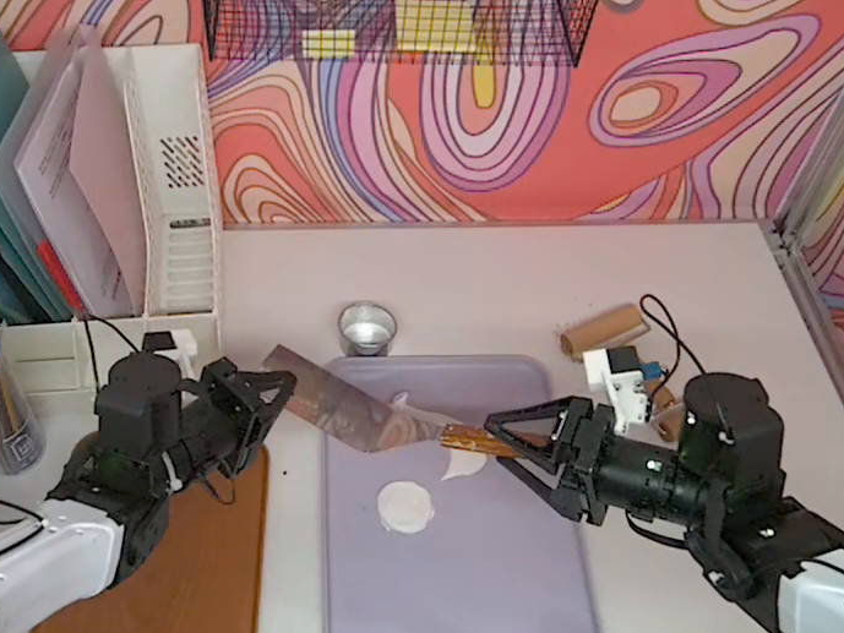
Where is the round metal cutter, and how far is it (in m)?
(365, 326), 1.113 m
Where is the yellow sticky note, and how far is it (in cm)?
(422, 23), 91.7 cm
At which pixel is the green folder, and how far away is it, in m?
(21, 290), 0.974 m
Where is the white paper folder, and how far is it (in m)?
(76, 170), 0.859 m
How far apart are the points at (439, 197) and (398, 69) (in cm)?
21.4
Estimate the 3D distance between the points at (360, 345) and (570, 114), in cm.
39.5
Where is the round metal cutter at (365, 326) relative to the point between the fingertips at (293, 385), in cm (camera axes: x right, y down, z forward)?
8.1, -5.4, 24.0
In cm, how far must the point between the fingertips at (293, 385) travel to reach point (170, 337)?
12.6
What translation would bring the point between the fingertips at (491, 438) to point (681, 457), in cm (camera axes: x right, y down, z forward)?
12.0, -0.2, -11.6
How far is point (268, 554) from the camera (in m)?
0.929
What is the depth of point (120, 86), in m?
1.077
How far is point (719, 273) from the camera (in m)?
1.191
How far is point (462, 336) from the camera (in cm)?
109.6
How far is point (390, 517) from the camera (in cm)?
95.3
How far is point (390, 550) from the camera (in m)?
0.927
